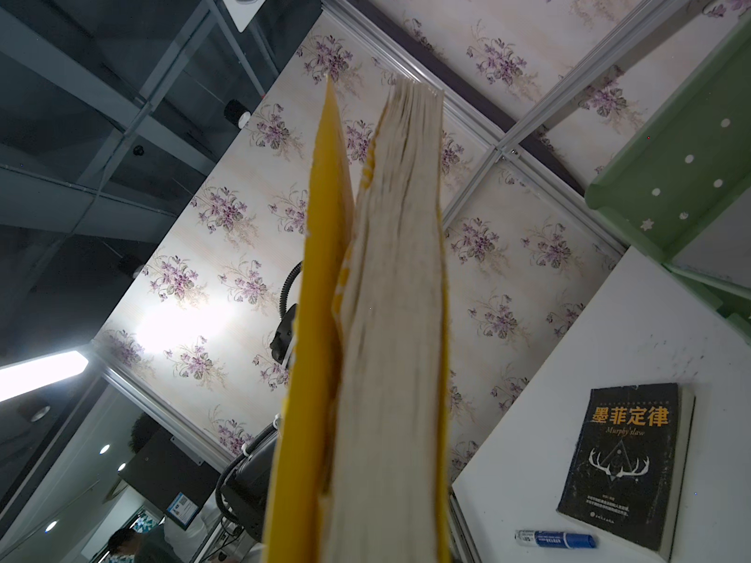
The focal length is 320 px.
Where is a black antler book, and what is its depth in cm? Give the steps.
Position in the image: (625, 475)
Edges: (612, 536), (656, 384)
Size in pixels = sqrt((656 - 612)**2 + (536 - 384)**2) = 158 px
Actual size ~ 21.2 cm
Distance = focal length * actual size / size in pixels = 320 * 21.2 / 158 = 42.9 cm
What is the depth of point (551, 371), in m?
0.721
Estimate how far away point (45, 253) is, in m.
2.318
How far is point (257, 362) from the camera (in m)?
0.837
